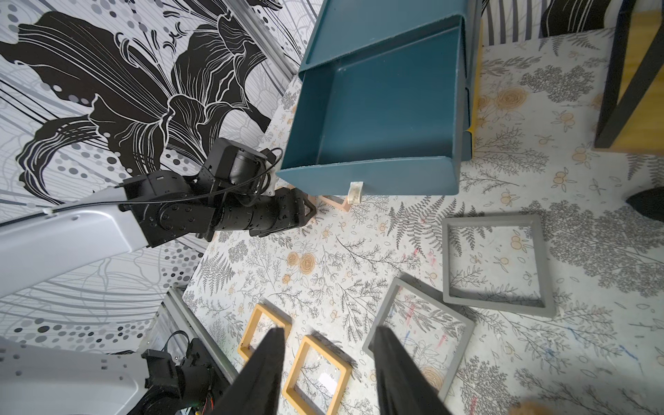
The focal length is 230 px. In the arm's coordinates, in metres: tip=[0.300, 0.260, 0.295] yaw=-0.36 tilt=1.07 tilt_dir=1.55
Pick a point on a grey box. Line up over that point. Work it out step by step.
Grey box: at (531, 221)
Going straight down, the gripper lands at: (438, 345)
Offset right in the picture ≈ 0.135 m
Offset up in the picture ≈ 0.126 m
Picture right, in the arm's axes = (cos(yaw), sin(yaw)) = (cos(-0.36), sin(-0.36)) = (0.936, -0.352)
Picture up, in the arm's axes = (-sin(yaw), cos(yaw)) = (0.352, 0.936)
Move = offset right × picture right + offset up × picture up = 0.135 × (0.936, -0.352) + 0.126 × (0.352, 0.936) = (0.171, 0.070) m
Target = tip + move = (0.300, 0.260) + (0.171, 0.070) = (0.471, 0.330) m
Length of the move = √(0.171² + 0.070²) = 0.185 m
Lined up before the move (within 0.02 m)? 0.185 ≥ 0.02, so no
